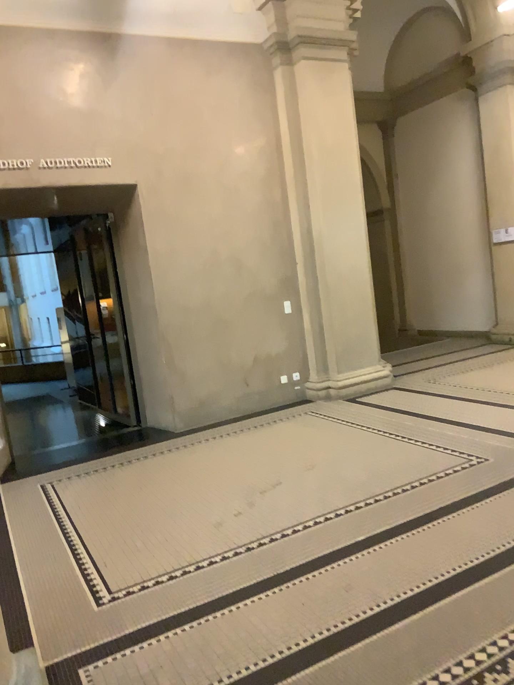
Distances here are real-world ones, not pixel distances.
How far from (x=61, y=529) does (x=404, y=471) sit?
2495 millimetres

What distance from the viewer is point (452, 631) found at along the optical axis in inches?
92.0

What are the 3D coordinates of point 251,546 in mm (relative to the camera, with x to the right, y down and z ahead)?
(-25, 1253, 3377)

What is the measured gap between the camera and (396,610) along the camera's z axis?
8.34ft

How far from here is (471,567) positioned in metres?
2.83

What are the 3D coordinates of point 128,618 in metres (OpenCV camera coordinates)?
(-0.62, 1.38, 2.77)

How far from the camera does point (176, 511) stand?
4066 millimetres

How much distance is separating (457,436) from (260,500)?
187 centimetres

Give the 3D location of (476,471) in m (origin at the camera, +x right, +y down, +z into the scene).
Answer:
(1.58, 0.97, 4.06)

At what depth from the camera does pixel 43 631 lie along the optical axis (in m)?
2.73

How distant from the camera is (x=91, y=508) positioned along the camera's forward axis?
4312 millimetres

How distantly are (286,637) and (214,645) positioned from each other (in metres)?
0.32

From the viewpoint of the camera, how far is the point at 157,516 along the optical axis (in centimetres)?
400

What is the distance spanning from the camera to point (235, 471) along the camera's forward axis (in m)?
4.77

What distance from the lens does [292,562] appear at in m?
3.12
